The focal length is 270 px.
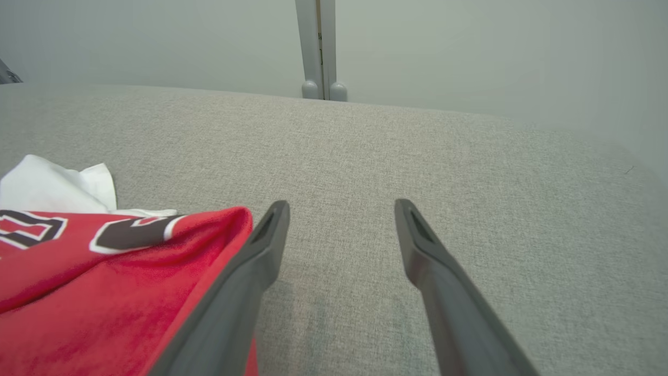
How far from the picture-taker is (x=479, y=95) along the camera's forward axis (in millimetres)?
540

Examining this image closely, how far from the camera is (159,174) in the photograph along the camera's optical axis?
0.239 metres

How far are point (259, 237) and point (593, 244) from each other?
24.0 cm

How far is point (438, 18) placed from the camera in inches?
18.03

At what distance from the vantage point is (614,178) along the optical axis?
0.778 feet

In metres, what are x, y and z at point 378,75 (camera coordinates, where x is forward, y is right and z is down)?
(0.559, 0.094, -0.237)

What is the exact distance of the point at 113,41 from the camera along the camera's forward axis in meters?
0.623

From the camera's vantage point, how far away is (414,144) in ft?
0.874

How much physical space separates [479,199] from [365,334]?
5.50 inches

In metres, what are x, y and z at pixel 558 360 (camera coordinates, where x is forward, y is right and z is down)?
(0.144, 0.125, 0.096)

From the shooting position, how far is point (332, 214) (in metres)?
0.207

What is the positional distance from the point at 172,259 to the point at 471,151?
0.846 ft

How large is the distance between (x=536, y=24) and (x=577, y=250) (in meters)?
0.430

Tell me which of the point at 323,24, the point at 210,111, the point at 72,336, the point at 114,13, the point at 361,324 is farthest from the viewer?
the point at 114,13

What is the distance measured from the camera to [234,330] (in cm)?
6.3

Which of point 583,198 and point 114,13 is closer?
point 583,198

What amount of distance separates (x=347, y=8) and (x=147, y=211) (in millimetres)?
473

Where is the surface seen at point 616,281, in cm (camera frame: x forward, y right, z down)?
(17.3, 19.0, 6.3)

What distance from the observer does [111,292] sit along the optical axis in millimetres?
105

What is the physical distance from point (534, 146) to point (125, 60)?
87.5 centimetres

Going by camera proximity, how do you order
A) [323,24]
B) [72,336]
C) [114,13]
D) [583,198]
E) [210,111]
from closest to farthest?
1. [72,336]
2. [583,198]
3. [210,111]
4. [323,24]
5. [114,13]

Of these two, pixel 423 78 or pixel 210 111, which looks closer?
pixel 210 111

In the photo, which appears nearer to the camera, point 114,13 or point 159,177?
point 159,177
